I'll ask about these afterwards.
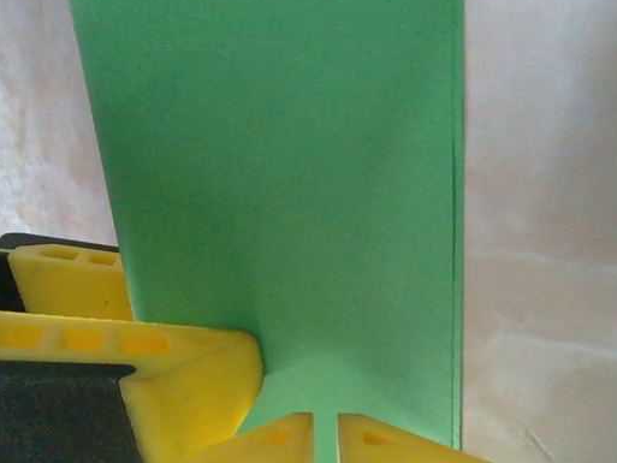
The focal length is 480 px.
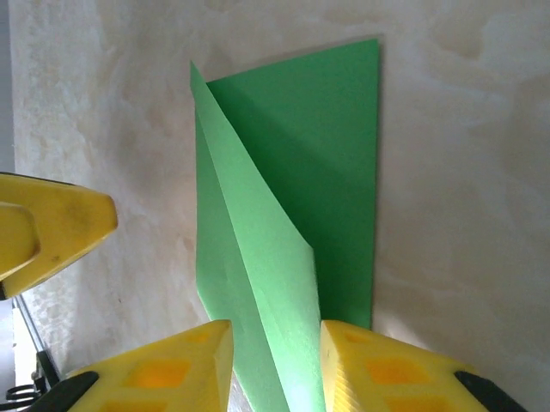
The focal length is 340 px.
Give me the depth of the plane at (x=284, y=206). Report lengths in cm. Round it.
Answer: 12
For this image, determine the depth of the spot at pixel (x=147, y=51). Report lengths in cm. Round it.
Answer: 19
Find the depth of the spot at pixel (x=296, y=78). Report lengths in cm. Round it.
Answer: 12
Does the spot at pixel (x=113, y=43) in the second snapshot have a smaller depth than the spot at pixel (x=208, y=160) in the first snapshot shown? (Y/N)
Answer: N
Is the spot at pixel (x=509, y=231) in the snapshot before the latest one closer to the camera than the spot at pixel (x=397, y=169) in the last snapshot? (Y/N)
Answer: Y
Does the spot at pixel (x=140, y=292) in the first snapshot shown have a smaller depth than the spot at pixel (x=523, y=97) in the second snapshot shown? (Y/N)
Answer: N
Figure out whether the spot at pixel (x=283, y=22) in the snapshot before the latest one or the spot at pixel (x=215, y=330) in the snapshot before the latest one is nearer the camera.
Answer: spot at pixel (x=283, y=22) in the snapshot before the latest one
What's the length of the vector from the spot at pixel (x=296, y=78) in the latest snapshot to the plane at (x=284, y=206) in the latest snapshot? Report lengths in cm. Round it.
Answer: 5
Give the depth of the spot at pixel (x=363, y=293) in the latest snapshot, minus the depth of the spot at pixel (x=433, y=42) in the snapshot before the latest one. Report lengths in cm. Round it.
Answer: 3
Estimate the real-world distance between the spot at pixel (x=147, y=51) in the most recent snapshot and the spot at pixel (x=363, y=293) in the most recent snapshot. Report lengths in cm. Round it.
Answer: 18
